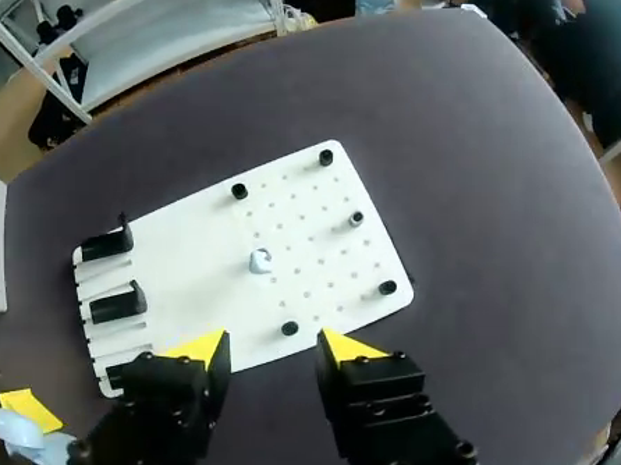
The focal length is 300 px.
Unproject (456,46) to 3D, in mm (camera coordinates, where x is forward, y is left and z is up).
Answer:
(311, -208, 252)

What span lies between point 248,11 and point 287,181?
1.474 meters

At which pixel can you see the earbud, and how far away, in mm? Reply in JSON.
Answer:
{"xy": [261, 261], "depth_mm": 200}

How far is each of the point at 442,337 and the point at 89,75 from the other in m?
1.912

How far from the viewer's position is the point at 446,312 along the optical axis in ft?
0.729

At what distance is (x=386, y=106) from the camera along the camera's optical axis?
0.279 meters

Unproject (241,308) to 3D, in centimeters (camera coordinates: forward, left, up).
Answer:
(22.2, 5.3, -6.0)

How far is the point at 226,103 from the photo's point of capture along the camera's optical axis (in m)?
0.288

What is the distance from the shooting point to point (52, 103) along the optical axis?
3.577 feet

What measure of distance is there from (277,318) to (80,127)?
65.33 inches

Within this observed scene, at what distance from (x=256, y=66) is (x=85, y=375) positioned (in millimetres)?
396

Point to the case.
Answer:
(24, 429)

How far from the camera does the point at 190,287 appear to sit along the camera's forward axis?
22.7cm

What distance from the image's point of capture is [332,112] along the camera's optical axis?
10.98 inches

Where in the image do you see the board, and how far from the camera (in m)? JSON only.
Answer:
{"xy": [313, 202], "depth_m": 0.245}

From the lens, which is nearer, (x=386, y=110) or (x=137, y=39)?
(x=386, y=110)

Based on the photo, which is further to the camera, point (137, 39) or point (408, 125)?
point (137, 39)

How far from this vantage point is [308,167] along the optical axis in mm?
255

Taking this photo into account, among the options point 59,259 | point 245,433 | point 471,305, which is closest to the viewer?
point 245,433

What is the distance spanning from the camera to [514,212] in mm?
244
